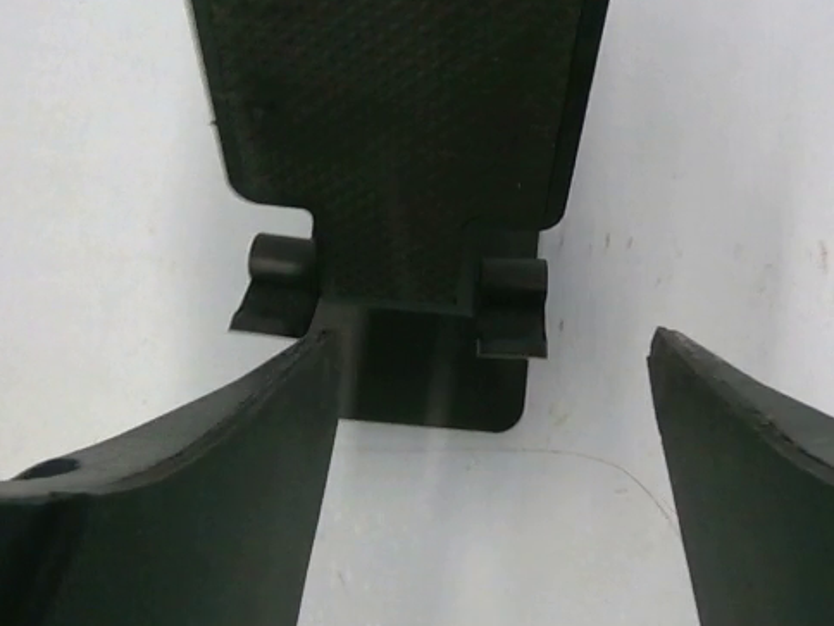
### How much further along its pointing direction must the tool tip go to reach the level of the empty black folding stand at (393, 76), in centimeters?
~1.5 centimeters

